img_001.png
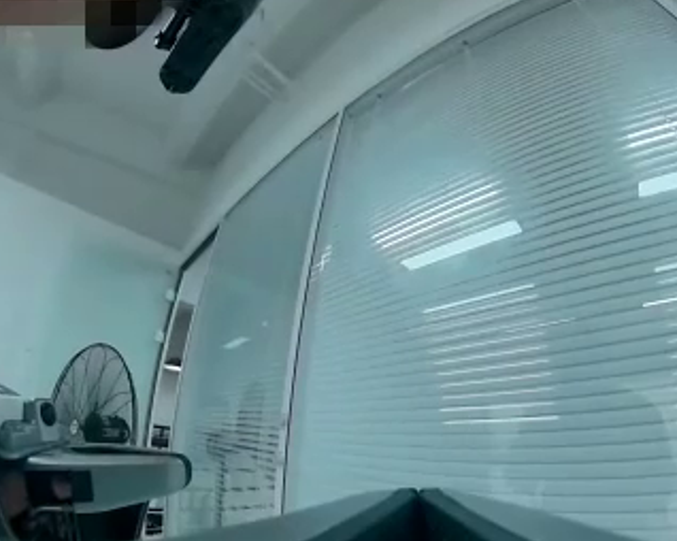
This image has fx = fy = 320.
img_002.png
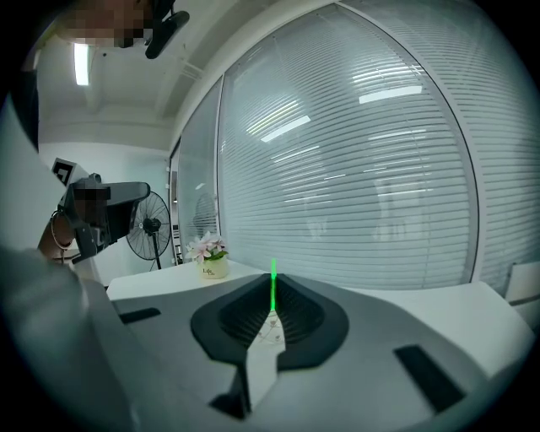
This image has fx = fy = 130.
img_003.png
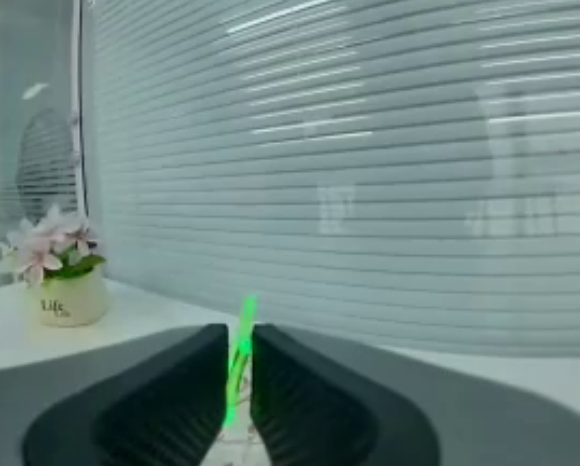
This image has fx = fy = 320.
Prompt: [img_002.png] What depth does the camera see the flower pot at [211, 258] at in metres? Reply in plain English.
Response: The depth is 0.44 meters.

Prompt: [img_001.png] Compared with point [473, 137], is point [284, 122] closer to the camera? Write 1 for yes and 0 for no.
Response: 0

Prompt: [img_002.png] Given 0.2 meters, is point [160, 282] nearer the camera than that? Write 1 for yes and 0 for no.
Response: 0

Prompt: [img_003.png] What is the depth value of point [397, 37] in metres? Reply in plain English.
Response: Roughly 0.34 meters.

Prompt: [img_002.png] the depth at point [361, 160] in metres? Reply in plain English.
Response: 0.31 meters or so.

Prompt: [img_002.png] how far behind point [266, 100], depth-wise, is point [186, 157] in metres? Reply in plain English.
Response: 0.63 meters farther.

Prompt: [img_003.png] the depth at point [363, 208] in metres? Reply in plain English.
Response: 0.41 meters or so.

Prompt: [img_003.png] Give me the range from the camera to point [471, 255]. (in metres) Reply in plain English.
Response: About 0.37 meters.

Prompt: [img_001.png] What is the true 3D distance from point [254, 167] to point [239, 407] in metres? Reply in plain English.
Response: About 1.34 meters apart.

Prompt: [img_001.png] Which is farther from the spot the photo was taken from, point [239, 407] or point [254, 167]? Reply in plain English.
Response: Point [254, 167].

